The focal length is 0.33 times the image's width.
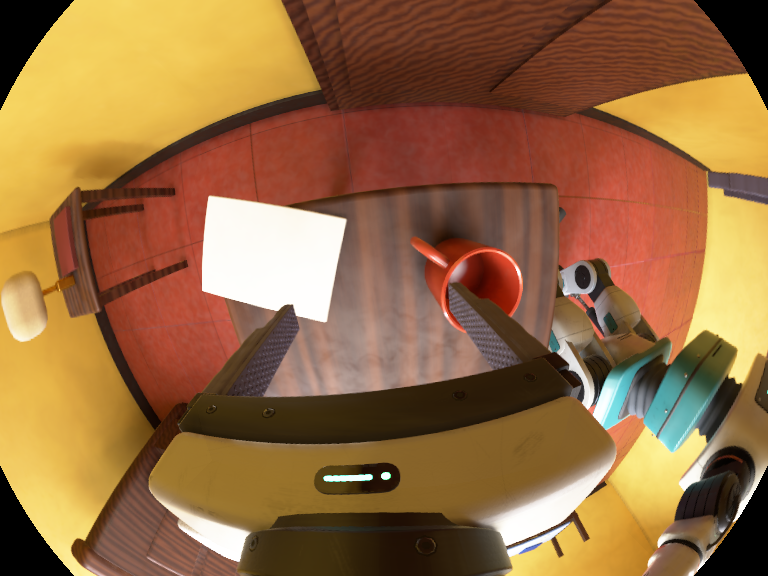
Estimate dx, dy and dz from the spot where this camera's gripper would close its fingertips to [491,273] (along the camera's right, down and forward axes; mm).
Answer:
(145, -34, 92)

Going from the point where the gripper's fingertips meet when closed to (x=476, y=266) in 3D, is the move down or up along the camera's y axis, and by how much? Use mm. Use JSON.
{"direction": "up", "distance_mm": 44}

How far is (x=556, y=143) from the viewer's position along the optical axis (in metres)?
0.93

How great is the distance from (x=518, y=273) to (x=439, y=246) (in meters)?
0.10

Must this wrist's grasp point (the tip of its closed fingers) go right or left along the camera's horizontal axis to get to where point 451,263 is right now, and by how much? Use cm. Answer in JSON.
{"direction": "right", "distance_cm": 7.3}

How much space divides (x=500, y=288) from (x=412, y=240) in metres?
0.12

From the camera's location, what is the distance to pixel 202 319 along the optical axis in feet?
3.68

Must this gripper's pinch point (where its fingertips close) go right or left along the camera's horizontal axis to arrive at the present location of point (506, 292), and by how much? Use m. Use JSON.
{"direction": "right", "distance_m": 0.147}

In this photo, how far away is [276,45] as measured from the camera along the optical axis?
415 mm

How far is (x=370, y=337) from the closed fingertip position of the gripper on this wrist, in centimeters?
15.2

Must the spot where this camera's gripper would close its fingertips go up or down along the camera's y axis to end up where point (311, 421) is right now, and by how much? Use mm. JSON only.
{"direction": "down", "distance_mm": 22}

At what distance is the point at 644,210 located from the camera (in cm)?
103.6

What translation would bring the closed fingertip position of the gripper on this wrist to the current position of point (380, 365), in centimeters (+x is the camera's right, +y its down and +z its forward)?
(0.5, 9.9, 15.7)

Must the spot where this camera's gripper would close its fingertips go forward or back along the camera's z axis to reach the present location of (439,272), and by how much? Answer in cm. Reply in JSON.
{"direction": "forward", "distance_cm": 4.3}

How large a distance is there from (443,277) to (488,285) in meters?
0.10

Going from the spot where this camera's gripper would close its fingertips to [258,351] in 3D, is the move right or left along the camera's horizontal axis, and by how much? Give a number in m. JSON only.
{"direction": "left", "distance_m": 0.062}

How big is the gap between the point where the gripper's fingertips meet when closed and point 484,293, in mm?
169

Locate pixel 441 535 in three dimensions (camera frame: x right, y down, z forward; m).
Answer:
(0.009, 0.041, 0.027)

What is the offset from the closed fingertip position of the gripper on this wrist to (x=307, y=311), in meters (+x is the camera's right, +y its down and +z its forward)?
(-0.092, 0.016, 0.121)

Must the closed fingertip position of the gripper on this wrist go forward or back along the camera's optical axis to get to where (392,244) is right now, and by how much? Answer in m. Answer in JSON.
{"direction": "forward", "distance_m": 0.105}
